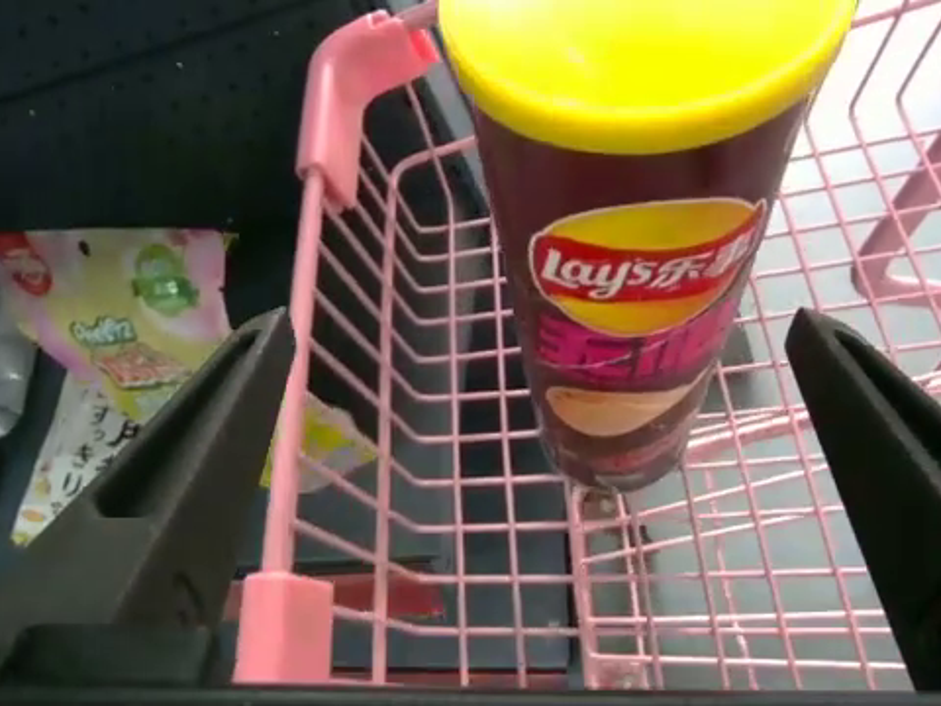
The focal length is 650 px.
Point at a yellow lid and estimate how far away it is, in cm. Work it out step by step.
Position in the image: (614, 77)
Opposite edges: (459, 77), (820, 77)
Apparent size = 820 - 459 = 361 px
Real size ≈ 5.9 cm
Distance from the camera = focal length * real size / apparent size = 650 * 5.9 / 361 = 10.6 cm
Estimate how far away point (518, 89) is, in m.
0.108
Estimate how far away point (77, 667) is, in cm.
6.2
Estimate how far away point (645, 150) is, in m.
0.107
